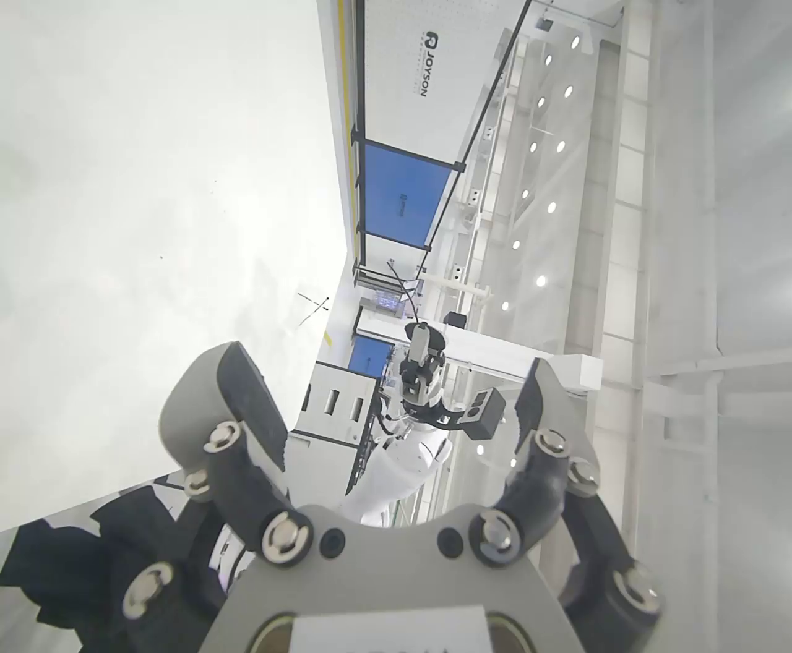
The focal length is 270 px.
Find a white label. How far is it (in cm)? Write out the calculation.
Location: (443, 629)
Endpoints: (292, 629), (487, 629)
Span in pixels = 487 − 292 = 195 px
Real span ≈ 3.4 cm
Distance from the camera = focal length × real span / span in pixels = 270 × 3.4 / 195 = 4.7 cm
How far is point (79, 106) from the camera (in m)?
0.139
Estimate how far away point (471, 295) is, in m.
4.547
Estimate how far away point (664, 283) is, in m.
2.563
